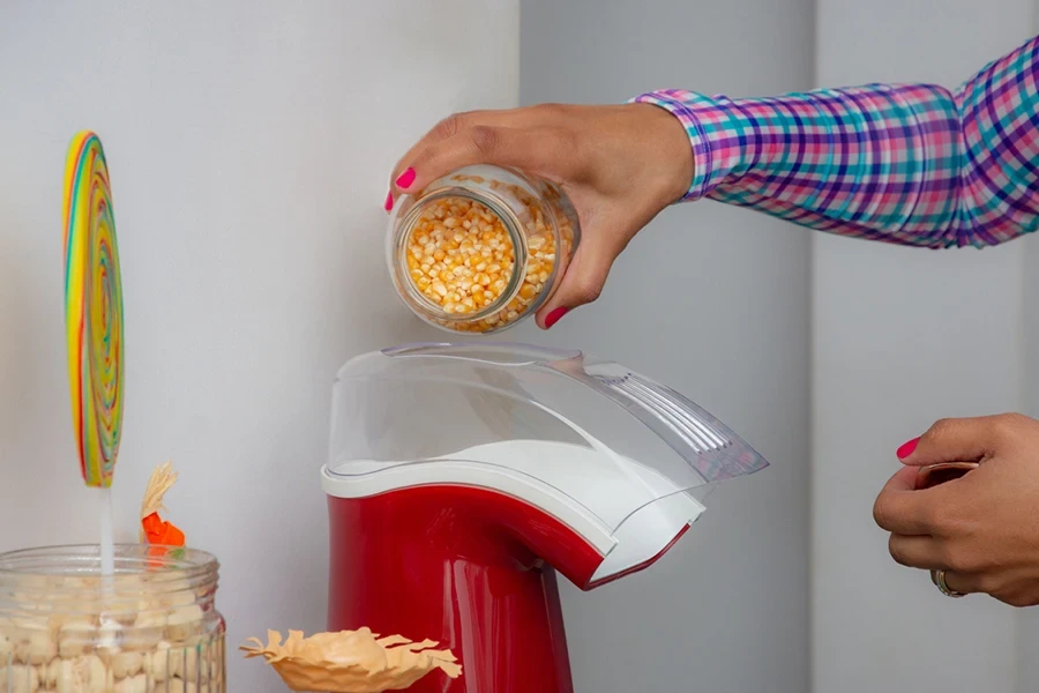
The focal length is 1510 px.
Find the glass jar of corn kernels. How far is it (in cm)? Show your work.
Position in the image: (481, 248)
Endpoints: (391, 276), (576, 216)
Size in the image = √((576 − 391)² + (276 − 216)²) = 194 px
Actual size ≈ 10.0 cm
Depth = focal length × actual size / size in the image = 1510 × 10.0 / 194 = 77.8 cm
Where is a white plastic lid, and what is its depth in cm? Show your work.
Position in the image: (530, 432)
Endpoints: (333, 408), (765, 463)
Size in the image = √((765 − 333)² + (463 − 408)²) = 435 px
Actual size ≈ 21.3 cm
Depth = focal length × actual size / size in the image = 1510 × 21.3 / 435 = 73.9 cm
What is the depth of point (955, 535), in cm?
84.9
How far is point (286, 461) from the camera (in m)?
0.836
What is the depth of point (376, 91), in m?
0.909
